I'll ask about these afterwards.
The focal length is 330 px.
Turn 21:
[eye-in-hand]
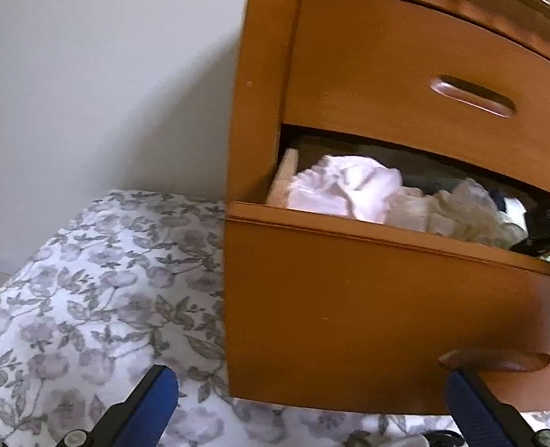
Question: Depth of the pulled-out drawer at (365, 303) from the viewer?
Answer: 0.167 meters

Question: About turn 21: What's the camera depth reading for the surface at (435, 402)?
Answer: 0.208 meters

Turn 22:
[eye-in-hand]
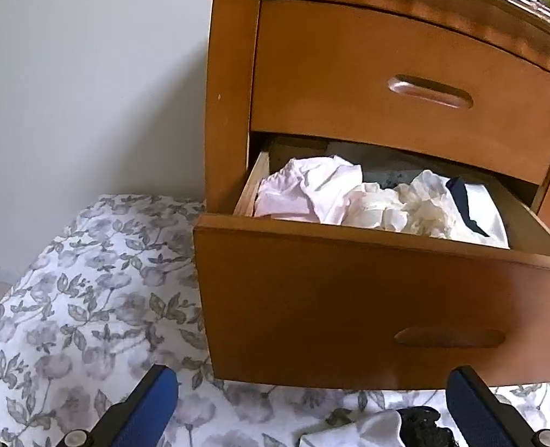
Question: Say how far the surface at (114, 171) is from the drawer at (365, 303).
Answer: 0.794 meters

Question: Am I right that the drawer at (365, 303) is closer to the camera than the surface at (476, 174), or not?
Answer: yes

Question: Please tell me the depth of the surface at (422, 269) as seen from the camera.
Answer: 0.190 meters

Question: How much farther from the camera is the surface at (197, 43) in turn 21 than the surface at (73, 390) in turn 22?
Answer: 0.258 meters

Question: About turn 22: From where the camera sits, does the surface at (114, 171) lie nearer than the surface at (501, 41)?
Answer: no

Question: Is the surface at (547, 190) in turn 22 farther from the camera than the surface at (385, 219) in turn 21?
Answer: yes

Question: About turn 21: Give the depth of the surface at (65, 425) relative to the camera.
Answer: 0.291 meters

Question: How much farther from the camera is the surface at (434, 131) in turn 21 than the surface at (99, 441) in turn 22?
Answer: 0.245 meters

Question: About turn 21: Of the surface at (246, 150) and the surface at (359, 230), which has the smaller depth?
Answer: the surface at (359, 230)

